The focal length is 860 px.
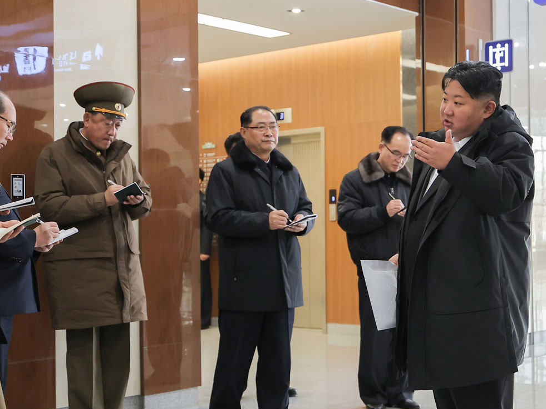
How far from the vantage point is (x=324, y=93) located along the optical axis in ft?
31.3

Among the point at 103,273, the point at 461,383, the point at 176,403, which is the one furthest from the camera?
the point at 176,403

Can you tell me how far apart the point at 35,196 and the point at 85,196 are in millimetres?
263

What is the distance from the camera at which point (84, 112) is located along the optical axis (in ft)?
16.0

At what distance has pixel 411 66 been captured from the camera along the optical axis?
7.97m

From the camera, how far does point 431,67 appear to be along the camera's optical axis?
7777 millimetres

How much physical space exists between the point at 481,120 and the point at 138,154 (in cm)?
262

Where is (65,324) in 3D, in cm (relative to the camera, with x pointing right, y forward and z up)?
(-102, 439, -60)

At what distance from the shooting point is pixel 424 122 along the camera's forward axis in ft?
25.5

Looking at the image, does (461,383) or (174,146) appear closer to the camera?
(461,383)

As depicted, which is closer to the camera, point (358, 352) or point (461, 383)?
point (461, 383)

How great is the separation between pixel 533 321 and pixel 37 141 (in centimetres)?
485

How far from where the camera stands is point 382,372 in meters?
5.10

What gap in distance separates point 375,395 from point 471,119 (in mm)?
2404

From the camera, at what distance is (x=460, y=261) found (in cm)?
298

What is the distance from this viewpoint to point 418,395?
5.65 metres

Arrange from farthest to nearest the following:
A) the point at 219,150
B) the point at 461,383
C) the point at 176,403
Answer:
the point at 219,150
the point at 176,403
the point at 461,383

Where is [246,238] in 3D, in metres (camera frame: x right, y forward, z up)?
(-0.13, 4.39, -0.17)

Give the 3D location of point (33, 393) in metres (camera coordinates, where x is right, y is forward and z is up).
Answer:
(-1.26, 4.70, -1.00)

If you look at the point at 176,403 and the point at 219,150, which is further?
the point at 219,150

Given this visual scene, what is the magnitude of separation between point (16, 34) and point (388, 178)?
88.2 inches

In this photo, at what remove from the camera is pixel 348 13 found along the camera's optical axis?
7.85m

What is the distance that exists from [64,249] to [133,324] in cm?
92
